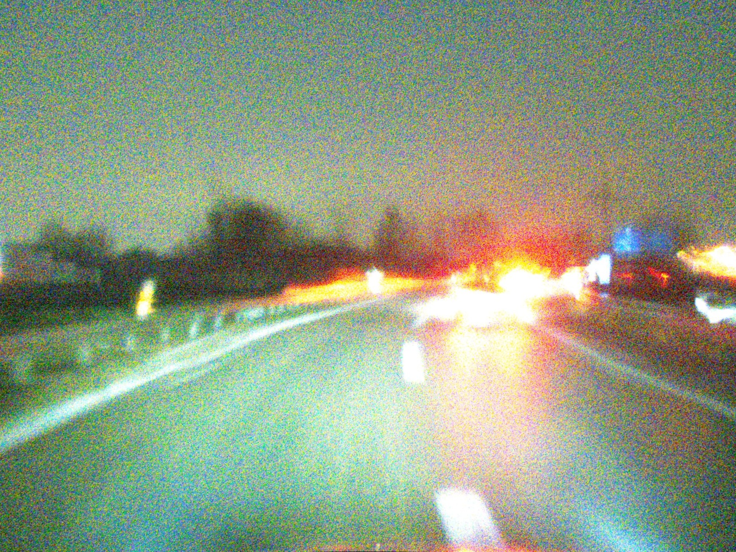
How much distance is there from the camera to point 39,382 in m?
9.72

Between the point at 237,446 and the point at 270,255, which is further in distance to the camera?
the point at 270,255

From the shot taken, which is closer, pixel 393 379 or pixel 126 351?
pixel 393 379

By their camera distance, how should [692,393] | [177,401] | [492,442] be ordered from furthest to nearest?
[692,393], [177,401], [492,442]

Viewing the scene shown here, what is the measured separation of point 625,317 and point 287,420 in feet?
69.1

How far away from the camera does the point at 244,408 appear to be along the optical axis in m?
8.65

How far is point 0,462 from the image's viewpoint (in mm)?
5999

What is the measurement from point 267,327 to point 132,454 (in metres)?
14.2

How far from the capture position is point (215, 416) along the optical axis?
8092 mm

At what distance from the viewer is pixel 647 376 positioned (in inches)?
498

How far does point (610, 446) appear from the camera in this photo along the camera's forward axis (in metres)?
7.21

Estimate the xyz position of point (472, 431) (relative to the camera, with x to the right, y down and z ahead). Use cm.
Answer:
(110, 156, 784)

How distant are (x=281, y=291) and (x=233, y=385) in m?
34.0

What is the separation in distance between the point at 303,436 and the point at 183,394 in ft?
8.87

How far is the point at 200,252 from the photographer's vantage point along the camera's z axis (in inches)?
1793

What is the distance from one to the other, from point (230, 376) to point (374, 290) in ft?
118

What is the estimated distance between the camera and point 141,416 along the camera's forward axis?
7941mm

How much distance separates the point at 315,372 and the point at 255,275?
26.5m

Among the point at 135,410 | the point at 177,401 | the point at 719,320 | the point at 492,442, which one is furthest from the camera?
the point at 719,320

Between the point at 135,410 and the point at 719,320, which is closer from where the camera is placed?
the point at 135,410

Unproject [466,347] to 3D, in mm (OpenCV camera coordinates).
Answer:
(2187, 1526, 16543)

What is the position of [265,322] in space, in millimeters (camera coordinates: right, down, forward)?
(-3059, 1313, 22156)

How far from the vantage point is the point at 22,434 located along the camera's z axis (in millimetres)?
6939
